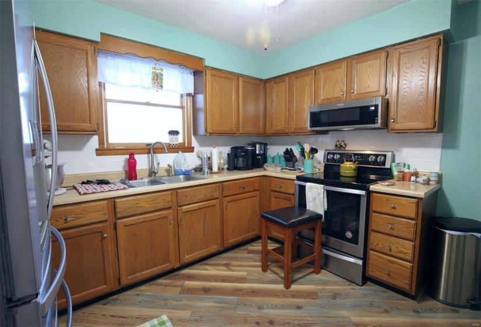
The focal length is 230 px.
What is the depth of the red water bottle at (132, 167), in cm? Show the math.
Edges: (131, 151), (132, 180)
Physical size ≈ 29.7 cm
Apparent size = √((132 − 131)² + (180 − 151)²) = 29 px
Depth = focal length × physical size ÷ apparent size = 230 × 29.7 ÷ 29 = 235.6 cm
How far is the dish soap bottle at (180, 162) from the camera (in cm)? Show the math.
Edges: (180, 151), (180, 175)
Physical size ≈ 28.5 cm
Apparent size = 175 − 151 = 24 px
Depth = focal length × physical size ÷ apparent size = 230 × 28.5 ÷ 24 = 273.1 cm
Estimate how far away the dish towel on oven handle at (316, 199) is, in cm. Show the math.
Edges: (320, 184), (322, 220)
Physical size ≈ 36.3 cm
Apparent size = √((322 − 320)² + (220 − 184)²) = 36 px
Depth = focal length × physical size ÷ apparent size = 230 × 36.3 ÷ 36 = 231.9 cm
